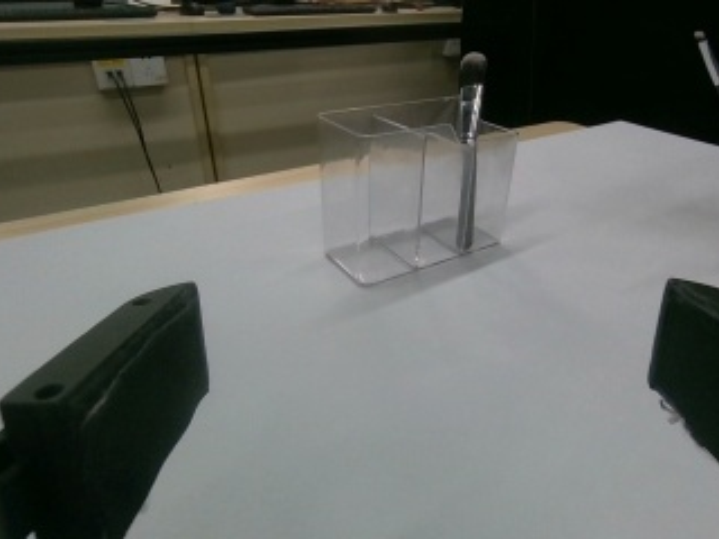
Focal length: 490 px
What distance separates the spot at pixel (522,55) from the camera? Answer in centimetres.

142.9 centimetres

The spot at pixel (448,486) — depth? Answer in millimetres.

196 millimetres

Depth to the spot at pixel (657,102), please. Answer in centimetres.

111.9 centimetres

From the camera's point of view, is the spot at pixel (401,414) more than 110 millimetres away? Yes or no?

yes

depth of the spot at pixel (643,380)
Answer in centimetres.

24.4 centimetres

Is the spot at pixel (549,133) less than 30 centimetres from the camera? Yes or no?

no

